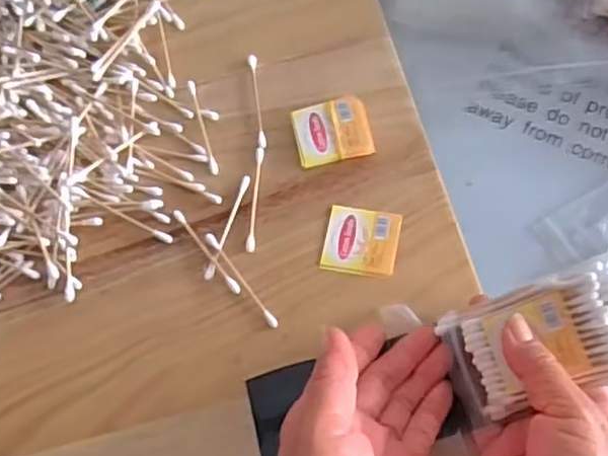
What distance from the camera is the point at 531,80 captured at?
0.474 metres

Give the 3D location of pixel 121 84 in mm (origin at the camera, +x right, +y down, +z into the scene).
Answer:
(-123, -97, 463)

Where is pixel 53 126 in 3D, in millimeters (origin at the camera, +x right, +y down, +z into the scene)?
(-163, -67, 451)

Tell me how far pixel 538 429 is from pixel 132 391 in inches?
9.05

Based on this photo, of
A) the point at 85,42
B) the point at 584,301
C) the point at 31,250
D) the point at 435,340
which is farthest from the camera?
the point at 85,42

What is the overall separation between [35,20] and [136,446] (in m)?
0.302

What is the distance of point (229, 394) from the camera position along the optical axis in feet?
1.247

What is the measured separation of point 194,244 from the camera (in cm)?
41.7

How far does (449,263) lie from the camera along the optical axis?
38.8 centimetres

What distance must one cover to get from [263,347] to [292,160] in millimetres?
122

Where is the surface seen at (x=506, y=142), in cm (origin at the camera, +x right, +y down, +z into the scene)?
(14.7, -6.2, 46.9)

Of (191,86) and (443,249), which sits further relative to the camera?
(191,86)

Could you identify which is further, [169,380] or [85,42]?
[85,42]

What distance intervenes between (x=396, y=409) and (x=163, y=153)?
227mm

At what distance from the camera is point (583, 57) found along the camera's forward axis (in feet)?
1.525

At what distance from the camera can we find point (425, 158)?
41.6 centimetres

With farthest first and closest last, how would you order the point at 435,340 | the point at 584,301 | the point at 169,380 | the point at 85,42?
the point at 85,42
the point at 169,380
the point at 435,340
the point at 584,301

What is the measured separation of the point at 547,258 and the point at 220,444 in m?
0.242

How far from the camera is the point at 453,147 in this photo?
475 millimetres

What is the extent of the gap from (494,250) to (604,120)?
127 mm

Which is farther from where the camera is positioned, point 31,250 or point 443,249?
point 31,250

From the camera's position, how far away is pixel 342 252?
1.313 ft

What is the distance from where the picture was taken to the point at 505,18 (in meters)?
0.475
